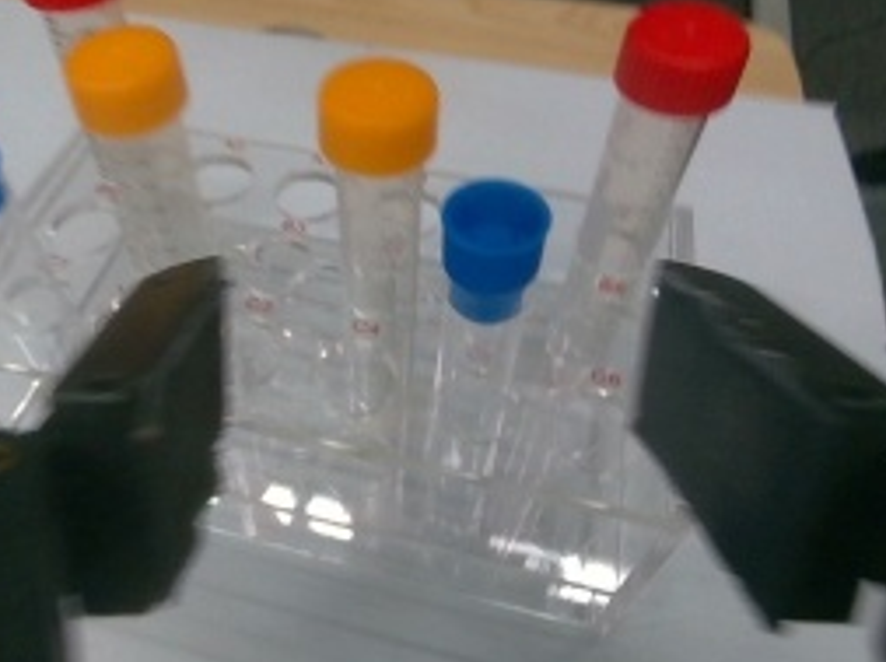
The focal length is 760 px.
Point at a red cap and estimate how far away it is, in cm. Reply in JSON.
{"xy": [684, 57], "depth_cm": 12.6}
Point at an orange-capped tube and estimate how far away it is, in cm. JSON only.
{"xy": [379, 92], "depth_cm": 12.7}
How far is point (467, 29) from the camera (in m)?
0.391
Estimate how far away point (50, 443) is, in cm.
6.7
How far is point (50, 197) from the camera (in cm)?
18.3
